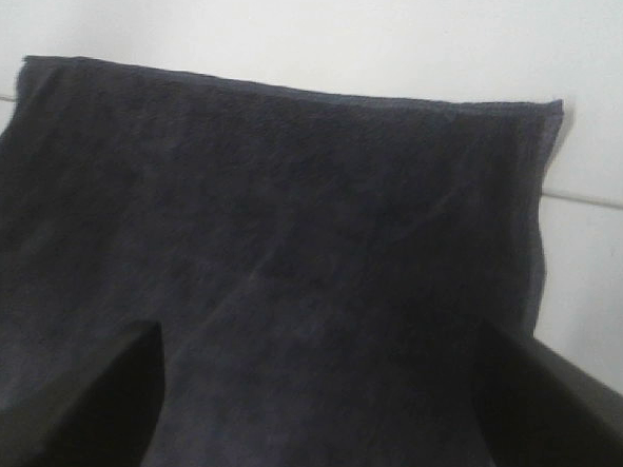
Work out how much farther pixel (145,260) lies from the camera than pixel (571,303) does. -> Approximately 65 millimeters
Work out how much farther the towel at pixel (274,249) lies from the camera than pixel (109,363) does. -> Approximately 149 millimeters
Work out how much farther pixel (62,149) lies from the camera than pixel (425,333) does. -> Approximately 88 millimeters
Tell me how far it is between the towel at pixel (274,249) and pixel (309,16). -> Approximately 123 millimeters
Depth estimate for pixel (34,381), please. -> Approximately 271 millimeters
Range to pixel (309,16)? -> Approximately 270 millimeters
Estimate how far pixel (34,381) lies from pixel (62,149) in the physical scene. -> Approximately 126 millimeters
